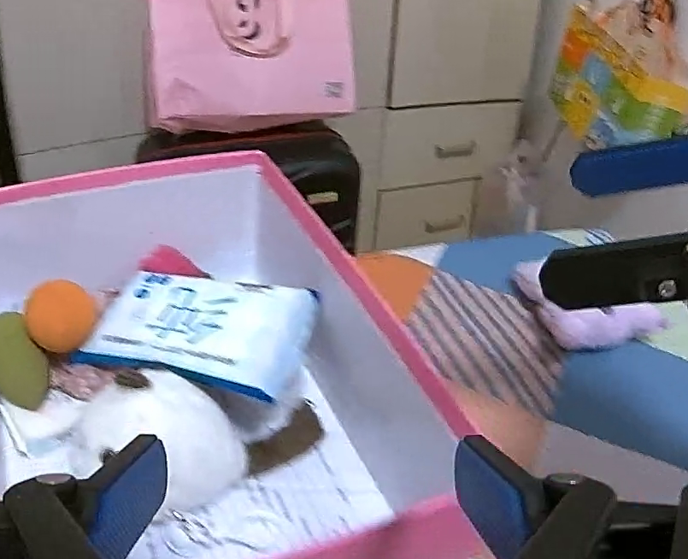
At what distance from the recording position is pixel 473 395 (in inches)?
15.98

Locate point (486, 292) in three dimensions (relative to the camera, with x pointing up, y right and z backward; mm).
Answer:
(-10, 114, -500)

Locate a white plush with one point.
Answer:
(169, 420)

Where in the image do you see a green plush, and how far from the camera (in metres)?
[11, 361], 0.313 metres

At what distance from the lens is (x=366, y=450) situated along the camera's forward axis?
340 millimetres

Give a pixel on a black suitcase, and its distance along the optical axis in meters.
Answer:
[323,164], 0.985 meters

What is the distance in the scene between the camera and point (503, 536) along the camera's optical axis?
0.115 meters

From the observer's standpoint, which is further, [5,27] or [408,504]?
[5,27]

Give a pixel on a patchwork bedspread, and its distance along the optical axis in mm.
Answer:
(622, 395), 415 mm

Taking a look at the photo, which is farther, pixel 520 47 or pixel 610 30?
pixel 520 47

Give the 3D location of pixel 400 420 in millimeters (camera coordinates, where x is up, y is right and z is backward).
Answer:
(-66, 27, -295)

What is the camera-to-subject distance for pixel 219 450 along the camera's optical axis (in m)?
0.294

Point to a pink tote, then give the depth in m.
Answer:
[250,36], 0.922 m

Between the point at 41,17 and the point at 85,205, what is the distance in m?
0.682

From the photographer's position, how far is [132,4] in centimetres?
91.9

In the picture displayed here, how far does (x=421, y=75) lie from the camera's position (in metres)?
1.210

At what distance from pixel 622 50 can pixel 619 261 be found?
912 millimetres

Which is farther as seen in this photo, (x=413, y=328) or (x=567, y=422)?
(x=413, y=328)

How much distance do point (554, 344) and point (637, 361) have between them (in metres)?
0.068

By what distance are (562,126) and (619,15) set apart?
0.343 metres

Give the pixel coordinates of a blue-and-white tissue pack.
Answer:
(203, 331)

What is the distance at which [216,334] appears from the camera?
333mm

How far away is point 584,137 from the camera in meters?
1.028
